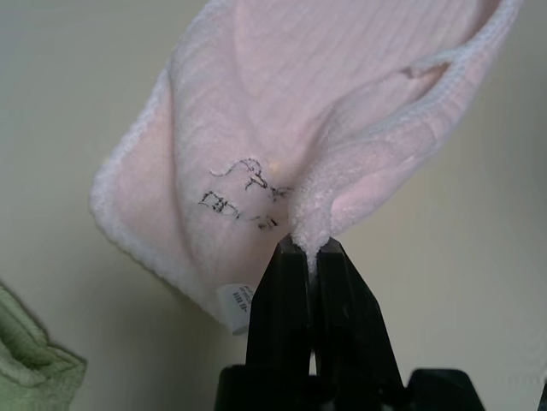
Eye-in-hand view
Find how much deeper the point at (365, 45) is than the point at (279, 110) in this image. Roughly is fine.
About 3 centimeters
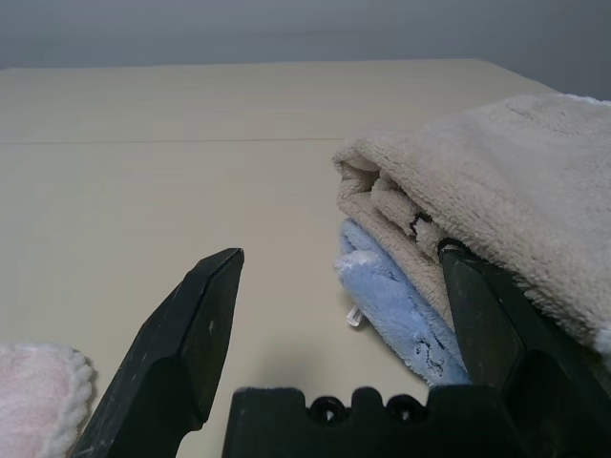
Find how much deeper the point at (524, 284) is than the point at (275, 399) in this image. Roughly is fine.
About 3 centimeters
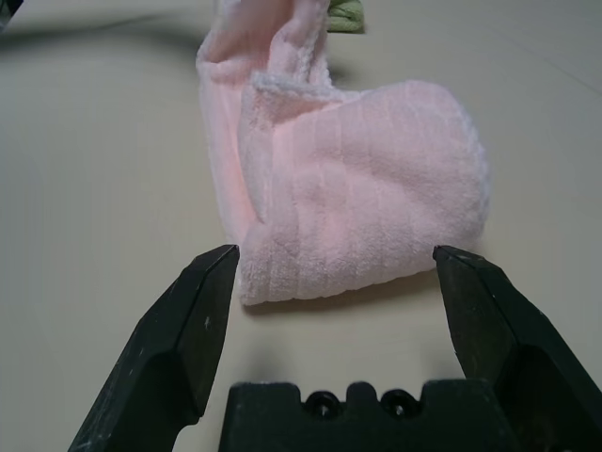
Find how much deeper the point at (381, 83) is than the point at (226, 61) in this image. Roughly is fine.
About 7 centimeters
